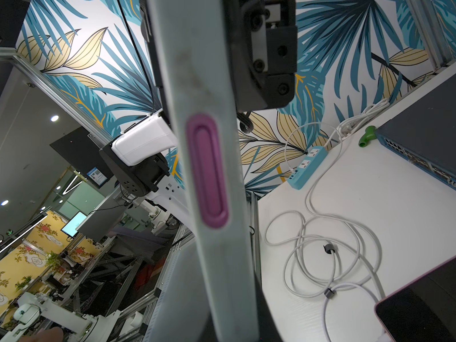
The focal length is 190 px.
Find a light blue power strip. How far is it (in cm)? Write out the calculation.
Pixel: (302, 173)
Edges: (291, 186), (322, 146)
Size in the image = sqrt((322 - 291)^2 + (186 - 146)^2) = 51 px
Real size ≈ 16.4 cm
Depth = focal length * real size / size in the image = 190 * 16.4 / 51 = 61.1 cm
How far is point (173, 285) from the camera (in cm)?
79.0
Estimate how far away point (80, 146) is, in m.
0.797
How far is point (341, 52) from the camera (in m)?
0.596
